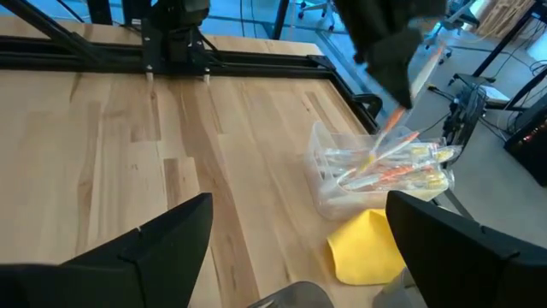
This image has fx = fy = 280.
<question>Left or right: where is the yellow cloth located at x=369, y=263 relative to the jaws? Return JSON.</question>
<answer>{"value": "right"}</answer>
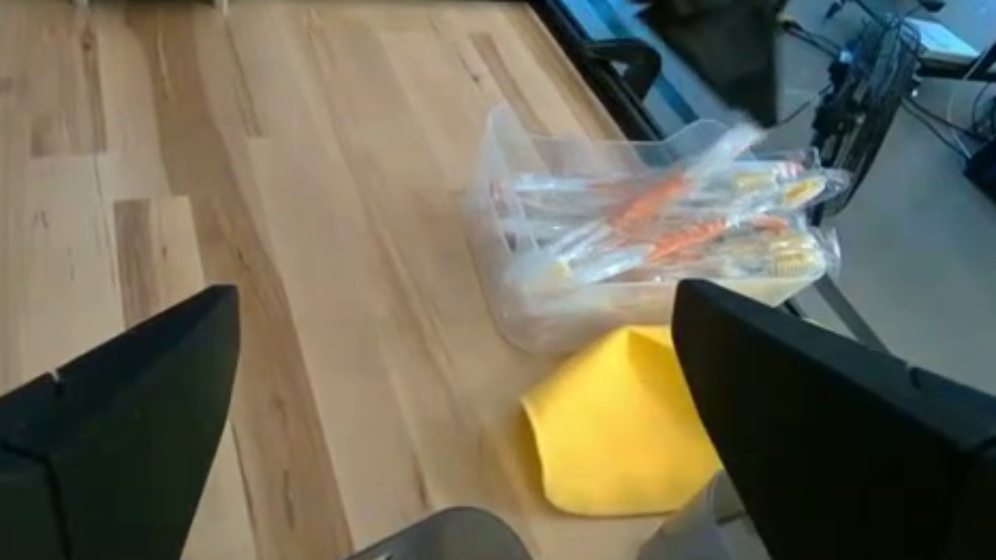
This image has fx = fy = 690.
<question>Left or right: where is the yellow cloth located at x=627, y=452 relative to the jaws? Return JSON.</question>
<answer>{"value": "right"}</answer>
